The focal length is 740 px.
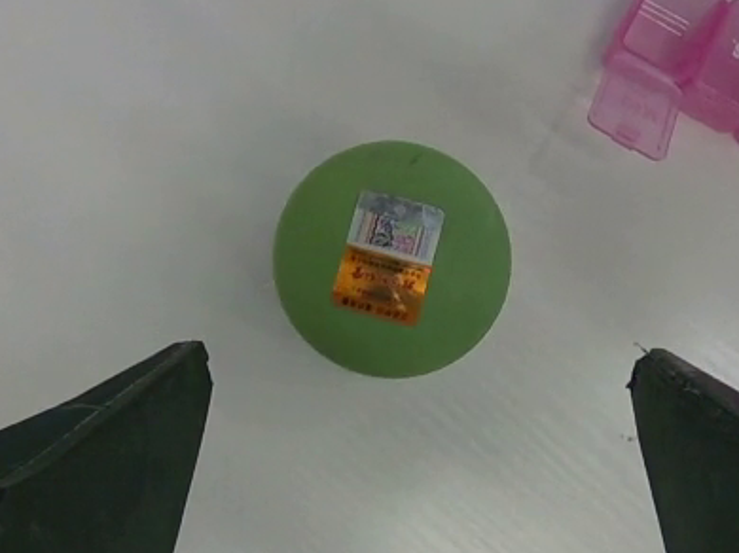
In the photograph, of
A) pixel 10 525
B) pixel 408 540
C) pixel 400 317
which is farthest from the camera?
pixel 408 540

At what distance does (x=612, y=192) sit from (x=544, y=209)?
0.086 ft

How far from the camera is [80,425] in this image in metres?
0.103

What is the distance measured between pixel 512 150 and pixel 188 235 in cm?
11.7

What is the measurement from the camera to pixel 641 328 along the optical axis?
25.8 centimetres

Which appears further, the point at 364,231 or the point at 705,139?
the point at 705,139

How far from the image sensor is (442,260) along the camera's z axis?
151mm

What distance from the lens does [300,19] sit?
0.265 m

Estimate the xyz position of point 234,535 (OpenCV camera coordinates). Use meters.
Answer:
(-0.044, 0.085, 0.247)

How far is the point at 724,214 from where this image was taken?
10.35 inches

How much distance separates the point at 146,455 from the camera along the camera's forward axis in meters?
0.120

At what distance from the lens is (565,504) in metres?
0.251

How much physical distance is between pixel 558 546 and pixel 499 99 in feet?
0.518

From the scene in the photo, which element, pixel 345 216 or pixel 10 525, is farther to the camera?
pixel 345 216

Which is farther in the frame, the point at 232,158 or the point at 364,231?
the point at 232,158

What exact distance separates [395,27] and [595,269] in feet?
0.370

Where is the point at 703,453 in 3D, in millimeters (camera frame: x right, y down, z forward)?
(51, 27, 109)

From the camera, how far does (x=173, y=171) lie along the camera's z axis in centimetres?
25.8

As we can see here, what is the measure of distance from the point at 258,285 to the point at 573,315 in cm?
11.0

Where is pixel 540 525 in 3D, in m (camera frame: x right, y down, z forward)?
(0.059, 0.085, 0.250)

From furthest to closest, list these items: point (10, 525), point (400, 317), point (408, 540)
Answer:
1. point (408, 540)
2. point (400, 317)
3. point (10, 525)

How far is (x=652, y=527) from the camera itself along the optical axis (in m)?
0.251

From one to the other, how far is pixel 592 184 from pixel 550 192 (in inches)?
0.62
